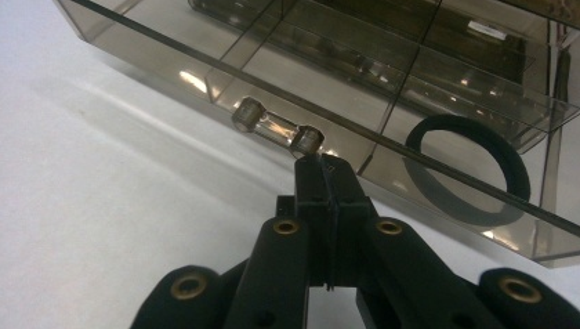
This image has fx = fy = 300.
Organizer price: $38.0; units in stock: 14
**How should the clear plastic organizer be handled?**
Move it gently and avoid knocking or forcing it, since clear plastic can scratch or crack.

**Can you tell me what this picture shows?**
A black gripper is reaching toward the clear handle of a smoky transparent drawer or organizer on a white surface, with a dark ring visible nearby.

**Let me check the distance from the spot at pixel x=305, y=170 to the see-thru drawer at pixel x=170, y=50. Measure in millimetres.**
71

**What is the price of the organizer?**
The organizer costs $38.0.

